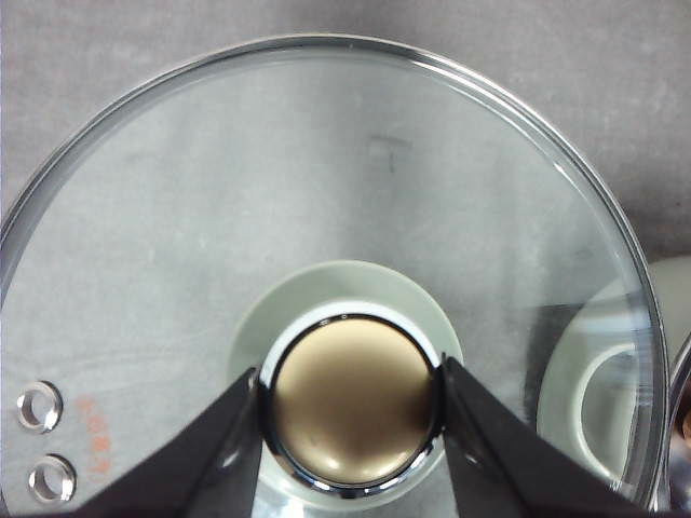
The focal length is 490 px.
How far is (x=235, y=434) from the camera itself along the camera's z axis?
85 millimetres

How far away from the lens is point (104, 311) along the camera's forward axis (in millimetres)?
354

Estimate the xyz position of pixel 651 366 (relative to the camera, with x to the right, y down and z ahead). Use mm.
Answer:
(104, 38, 175)

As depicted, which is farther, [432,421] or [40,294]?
[40,294]

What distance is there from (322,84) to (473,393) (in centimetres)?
33.3

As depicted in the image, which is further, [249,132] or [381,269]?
[249,132]

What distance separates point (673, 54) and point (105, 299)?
492 mm

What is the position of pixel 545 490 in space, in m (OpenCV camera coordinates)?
(0.026, 0.032, 0.069)

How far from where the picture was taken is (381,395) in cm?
10.4

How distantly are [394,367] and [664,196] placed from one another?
0.38m

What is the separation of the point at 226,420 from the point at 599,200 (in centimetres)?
15.1

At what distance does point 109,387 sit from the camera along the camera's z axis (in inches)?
13.72

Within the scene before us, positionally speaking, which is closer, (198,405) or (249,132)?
(198,405)

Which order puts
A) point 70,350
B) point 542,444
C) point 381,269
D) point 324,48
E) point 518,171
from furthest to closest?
point 518,171 > point 70,350 > point 324,48 > point 381,269 > point 542,444

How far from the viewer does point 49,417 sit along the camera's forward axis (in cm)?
34.2

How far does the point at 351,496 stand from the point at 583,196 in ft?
0.44

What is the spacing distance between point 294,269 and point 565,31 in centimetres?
29.6

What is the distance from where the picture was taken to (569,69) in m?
0.40

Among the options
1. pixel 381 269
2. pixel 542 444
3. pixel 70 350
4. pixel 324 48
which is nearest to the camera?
pixel 542 444

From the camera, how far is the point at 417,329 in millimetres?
108

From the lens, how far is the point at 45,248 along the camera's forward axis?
1.167 feet

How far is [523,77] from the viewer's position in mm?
400

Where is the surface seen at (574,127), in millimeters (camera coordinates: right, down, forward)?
(174, -105, 398)
